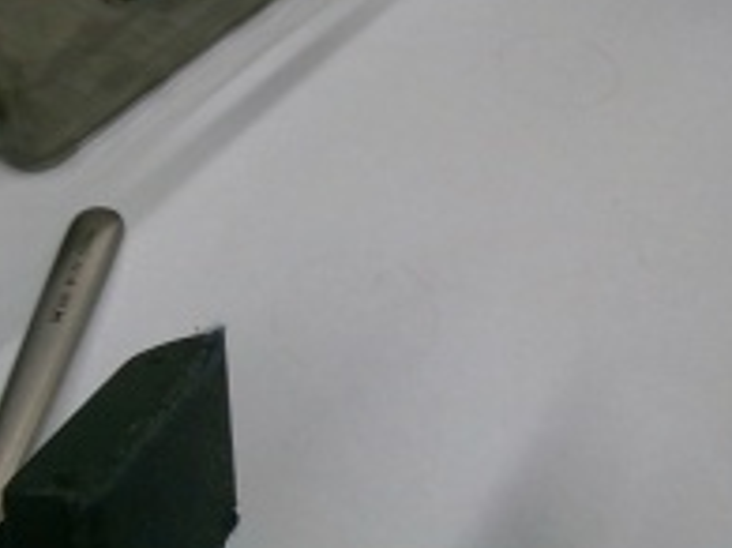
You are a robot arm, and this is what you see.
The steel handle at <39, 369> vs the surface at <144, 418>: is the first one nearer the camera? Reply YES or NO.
NO
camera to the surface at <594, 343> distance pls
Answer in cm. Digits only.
19.2
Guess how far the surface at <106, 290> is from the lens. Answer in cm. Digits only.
19.8
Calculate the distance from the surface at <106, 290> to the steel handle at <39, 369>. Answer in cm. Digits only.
2.6
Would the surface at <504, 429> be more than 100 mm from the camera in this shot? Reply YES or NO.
YES
